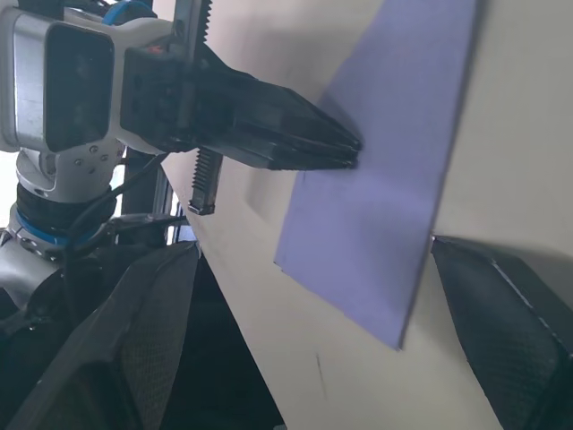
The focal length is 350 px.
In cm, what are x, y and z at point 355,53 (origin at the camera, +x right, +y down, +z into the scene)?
(2.5, -5.9, 12.9)

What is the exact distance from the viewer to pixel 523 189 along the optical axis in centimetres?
8.2

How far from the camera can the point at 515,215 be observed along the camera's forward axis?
0.272 feet

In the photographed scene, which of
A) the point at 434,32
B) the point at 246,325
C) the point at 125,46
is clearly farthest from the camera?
the point at 246,325

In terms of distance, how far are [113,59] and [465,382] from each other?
154 millimetres

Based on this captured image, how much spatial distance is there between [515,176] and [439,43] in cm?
4.4

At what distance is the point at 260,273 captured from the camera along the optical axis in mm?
184

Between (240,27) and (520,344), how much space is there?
0.757 feet

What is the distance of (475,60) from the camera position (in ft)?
0.298

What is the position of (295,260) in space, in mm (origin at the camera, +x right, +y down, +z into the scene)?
(4, 21, 154)

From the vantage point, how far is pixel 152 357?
6.6 cm

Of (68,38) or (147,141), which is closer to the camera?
(68,38)

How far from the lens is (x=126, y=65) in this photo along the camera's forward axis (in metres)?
0.136

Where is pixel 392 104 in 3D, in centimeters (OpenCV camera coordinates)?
(3.4, -3.5, 11.2)

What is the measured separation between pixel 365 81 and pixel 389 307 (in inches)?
3.05

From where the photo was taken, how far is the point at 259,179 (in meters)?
0.191

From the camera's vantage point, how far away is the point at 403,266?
0.105m

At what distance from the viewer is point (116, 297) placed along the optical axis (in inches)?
2.64

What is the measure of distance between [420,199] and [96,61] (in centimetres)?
11.8

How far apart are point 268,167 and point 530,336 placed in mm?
97

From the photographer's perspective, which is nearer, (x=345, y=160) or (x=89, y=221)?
(x=345, y=160)

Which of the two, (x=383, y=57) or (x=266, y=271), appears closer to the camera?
(x=383, y=57)

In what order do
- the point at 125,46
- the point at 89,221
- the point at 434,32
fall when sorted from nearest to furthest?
the point at 434,32 → the point at 125,46 → the point at 89,221
